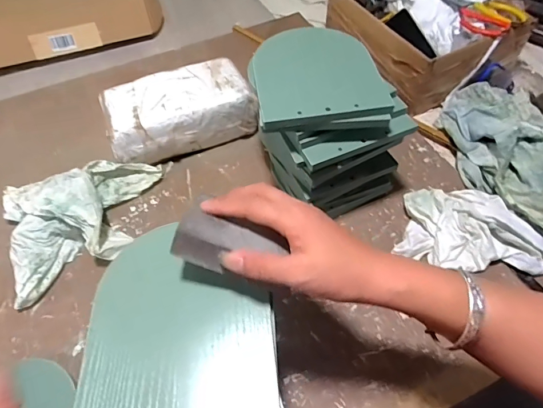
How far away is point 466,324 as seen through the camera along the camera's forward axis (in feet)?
0.914

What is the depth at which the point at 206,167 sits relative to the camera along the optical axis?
66.0 cm

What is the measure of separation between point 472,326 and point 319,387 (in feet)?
0.774

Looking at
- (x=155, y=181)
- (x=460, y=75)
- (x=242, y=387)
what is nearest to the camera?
(x=242, y=387)

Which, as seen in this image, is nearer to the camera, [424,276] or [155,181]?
[424,276]

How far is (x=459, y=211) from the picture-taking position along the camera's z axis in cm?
54.3

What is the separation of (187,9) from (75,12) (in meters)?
0.279

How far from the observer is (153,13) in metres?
0.887

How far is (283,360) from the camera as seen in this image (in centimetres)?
47.7

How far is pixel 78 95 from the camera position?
758 millimetres

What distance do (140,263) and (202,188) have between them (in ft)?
1.020

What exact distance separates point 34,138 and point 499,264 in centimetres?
80.2

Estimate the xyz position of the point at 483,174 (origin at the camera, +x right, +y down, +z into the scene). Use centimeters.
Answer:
(33.6, -4.7, 61.6)

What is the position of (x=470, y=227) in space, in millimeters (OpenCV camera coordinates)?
(275, 32, 536)

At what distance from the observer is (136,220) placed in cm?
60.2

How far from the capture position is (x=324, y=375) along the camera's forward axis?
0.464 m

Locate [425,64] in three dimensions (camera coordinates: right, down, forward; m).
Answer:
(0.261, -0.237, 0.654)

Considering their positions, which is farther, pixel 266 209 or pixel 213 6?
pixel 213 6

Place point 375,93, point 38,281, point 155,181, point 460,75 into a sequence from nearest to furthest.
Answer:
point 375,93, point 38,281, point 155,181, point 460,75

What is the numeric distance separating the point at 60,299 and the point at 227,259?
0.372 metres

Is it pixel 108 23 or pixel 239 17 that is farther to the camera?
pixel 239 17

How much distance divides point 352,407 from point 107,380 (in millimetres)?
287

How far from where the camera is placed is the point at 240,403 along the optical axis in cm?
27.2
